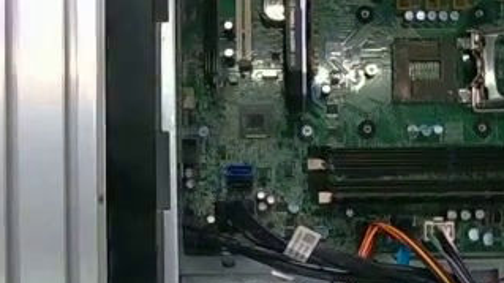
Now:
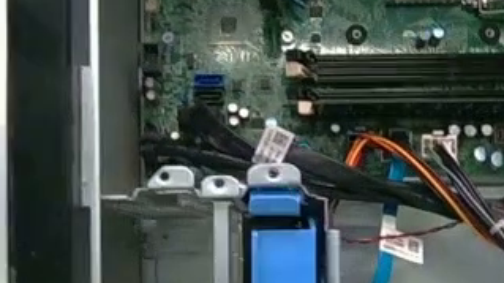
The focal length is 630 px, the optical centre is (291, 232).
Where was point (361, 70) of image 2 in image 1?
[372, 165]
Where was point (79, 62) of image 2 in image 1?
[162, 207]
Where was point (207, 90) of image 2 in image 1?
[238, 179]
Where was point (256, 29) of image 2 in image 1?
[280, 124]
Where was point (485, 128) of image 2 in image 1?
[478, 213]
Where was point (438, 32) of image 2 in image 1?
[438, 128]
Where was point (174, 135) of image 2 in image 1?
[210, 218]
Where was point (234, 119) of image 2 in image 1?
[262, 205]
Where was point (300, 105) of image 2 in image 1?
[321, 195]
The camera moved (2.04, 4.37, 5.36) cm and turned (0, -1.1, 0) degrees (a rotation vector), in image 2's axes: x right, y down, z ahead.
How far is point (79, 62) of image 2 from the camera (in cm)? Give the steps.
In image 1: (162, 207)
Lens distortion: small
With the camera's turn undone = (162, 207) rotated by (0, 1.1, 0) degrees = (175, 207)
Parallax in y = 207 - 62 = 145 px
Pixels from centre = 207 - 232 = -25 px
Depth = (focal length * move down - pixels from centre * move ahead) / parallax = (630 * 4.37 - (-25) * 5.36) / 145 = (2753.1 - (-134)) / 145 = 2887.1 / 145 = 19.9 cm
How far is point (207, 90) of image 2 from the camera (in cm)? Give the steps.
In image 1: (238, 179)
Lens distortion: small
With the camera's turn undone = (238, 179) rotated by (0, 1.1, 0) degrees = (250, 179)
Parallax in y = 179 - 90 = 89 px
Pixels from centre = 179 - 232 = -53 px
Depth = (focal length * move down - pixels from centre * move ahead) / parallax = (630 * 4.37 - (-53) * 5.36) / 89 = (2753.1 - (-284.08)) / 89 = 3037.18 / 89 = 34.1 cm
